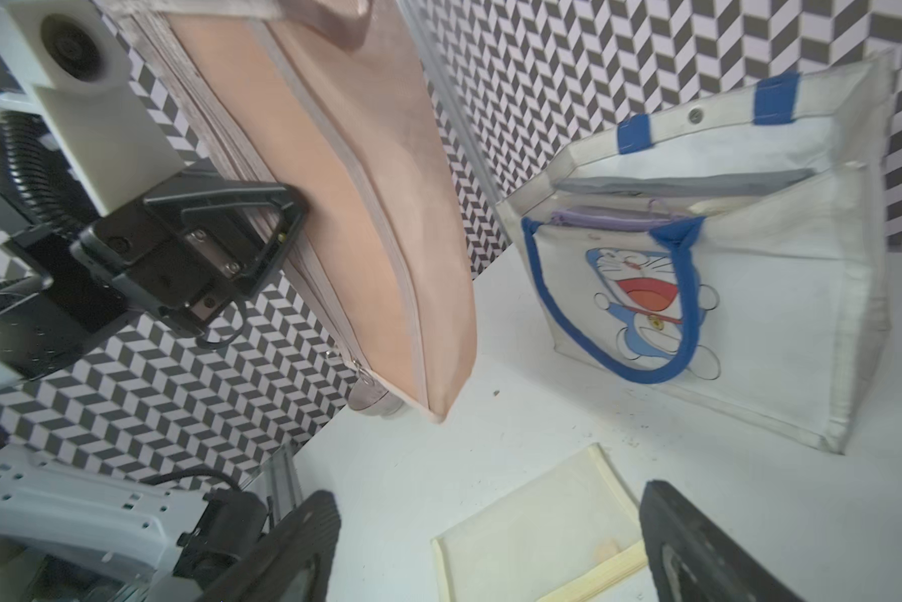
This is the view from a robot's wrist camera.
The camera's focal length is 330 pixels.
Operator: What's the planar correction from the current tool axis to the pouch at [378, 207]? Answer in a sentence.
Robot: Shift it 1.8 inches left and 2.3 inches up.
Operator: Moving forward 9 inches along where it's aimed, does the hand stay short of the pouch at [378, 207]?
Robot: no
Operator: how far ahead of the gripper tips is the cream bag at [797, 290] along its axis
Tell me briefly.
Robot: 6.0 inches from the fingertips.
